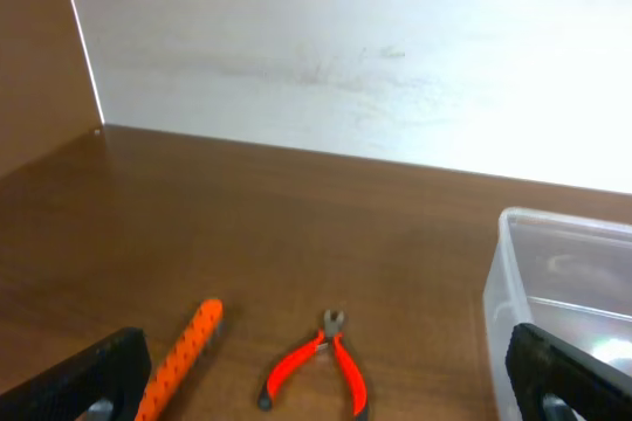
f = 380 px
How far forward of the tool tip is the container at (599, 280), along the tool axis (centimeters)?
23.1 centimeters.
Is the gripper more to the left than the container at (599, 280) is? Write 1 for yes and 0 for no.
1
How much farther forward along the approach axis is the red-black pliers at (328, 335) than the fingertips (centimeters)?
18.5 centimeters.
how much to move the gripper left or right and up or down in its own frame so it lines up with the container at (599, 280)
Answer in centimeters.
Right 26.2 centimeters, down 15.0 centimeters.
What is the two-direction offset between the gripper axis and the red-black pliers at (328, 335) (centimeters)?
Left 0.3 centimeters, down 17.6 centimeters.
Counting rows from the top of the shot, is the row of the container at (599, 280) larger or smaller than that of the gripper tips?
Smaller.
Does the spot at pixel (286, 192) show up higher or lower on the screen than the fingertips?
Higher.
